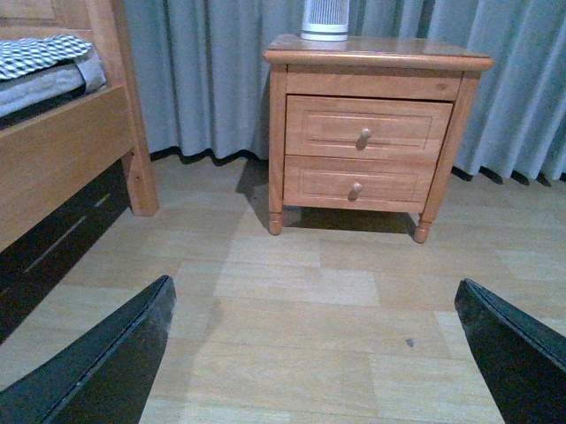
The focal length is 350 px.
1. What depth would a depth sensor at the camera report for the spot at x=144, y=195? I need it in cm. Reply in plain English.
Estimated at 100.0 cm.
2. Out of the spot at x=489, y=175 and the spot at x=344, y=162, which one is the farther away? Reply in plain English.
Probably the spot at x=489, y=175.
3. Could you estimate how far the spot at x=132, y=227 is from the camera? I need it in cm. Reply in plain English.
It's 101.5 cm away.
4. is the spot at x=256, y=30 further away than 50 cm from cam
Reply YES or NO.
YES.
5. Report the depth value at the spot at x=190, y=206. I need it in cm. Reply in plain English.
113.5 cm from the camera.
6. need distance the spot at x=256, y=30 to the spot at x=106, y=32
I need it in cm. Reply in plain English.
About 46.4 cm.
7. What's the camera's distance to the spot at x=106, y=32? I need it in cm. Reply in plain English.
It's 74.9 cm away.
